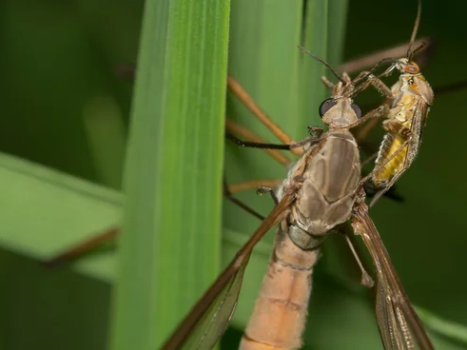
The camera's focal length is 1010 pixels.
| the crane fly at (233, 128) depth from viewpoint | 1.7 inches. |
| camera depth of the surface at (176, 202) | 1.5 inches. |
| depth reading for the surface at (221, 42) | 1.5 inches. |
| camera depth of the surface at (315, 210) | 1.7 inches. |
